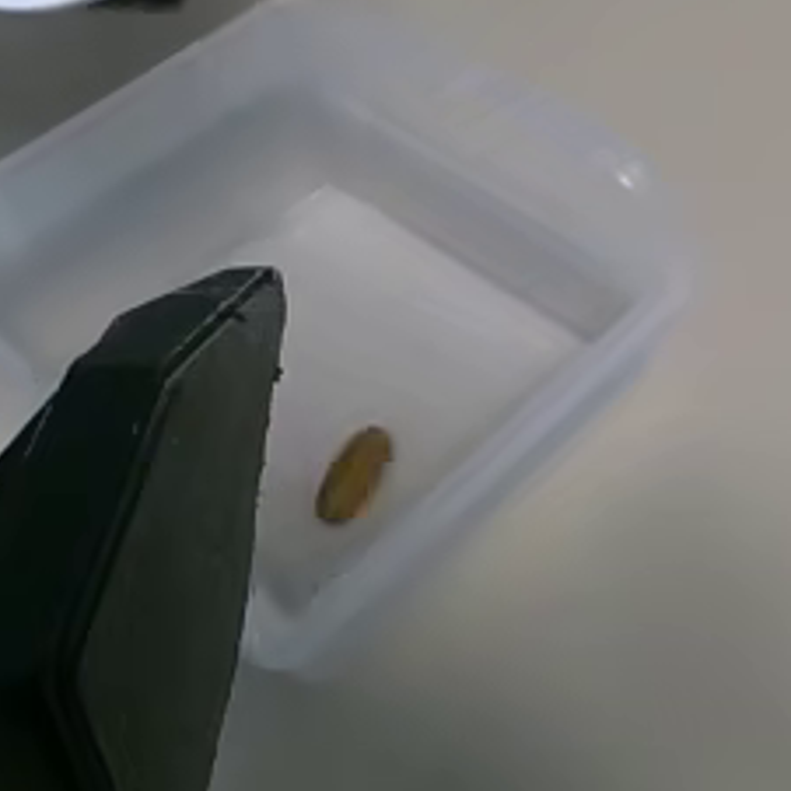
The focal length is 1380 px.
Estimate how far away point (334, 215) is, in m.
0.294
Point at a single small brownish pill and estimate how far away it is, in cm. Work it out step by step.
Position in the image: (358, 467)
Opposite edges: (330, 524), (379, 427)
Size in pixels = sqrt((379 - 330)^2 + (524 - 427)^2) = 109 px
True size ≈ 1.9 cm
Distance = focal length * true size / size in pixels = 1380 * 1.9 / 109 = 24.1 cm
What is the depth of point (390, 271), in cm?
28.2
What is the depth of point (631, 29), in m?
0.334
